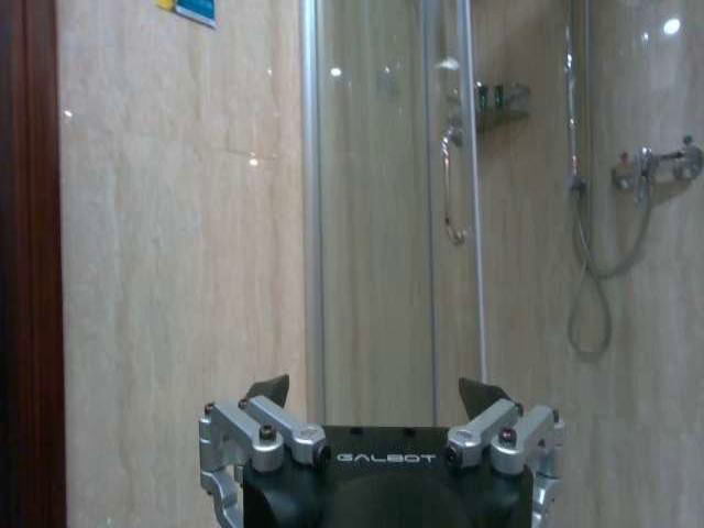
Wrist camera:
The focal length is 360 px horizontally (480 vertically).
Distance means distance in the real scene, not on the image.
The distance from pixel column 127, row 221 to pixel column 122, row 419 is 28.9 centimetres.
The image puts pixel column 122, row 419 at a depth of 68.5 centimetres.
Of pixel column 279, row 184 and pixel column 183, row 339, the more remote from the camera is pixel column 279, row 184.
Looking through the camera, pixel column 415, row 99 is about 71.0 centimetres away.
